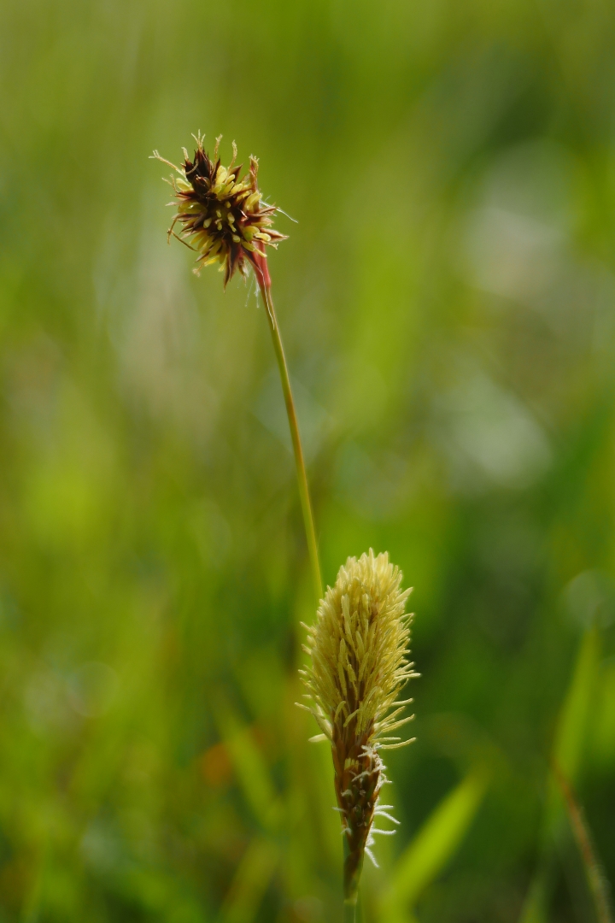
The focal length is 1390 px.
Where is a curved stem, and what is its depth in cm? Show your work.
Position in the image: (295, 440)
Edge pixels: (265, 283), (317, 603)
Size in pixels = sqrt((317 - 265)^2 + (603 - 283)^2) = 324 px
True size ≈ 2.0 cm
Distance = focal length * true size / size in pixels = 1390 * 2.0 / 324 = 8.6 cm
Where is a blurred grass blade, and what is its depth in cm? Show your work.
Position in the image: (433, 844)
Edge pixels: (383, 920), (483, 773)
Size in pixels = sqrt((483 - 383)^2 + (920 - 773)^2) = 178 px
True size ≈ 1.6 cm
Distance = focal length * true size / size in pixels = 1390 * 1.6 / 178 = 12.5 cm
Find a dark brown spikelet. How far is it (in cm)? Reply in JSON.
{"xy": [223, 214], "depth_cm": 8.3}
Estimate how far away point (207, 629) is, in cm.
16.6
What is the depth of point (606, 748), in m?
0.161
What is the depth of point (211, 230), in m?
0.083
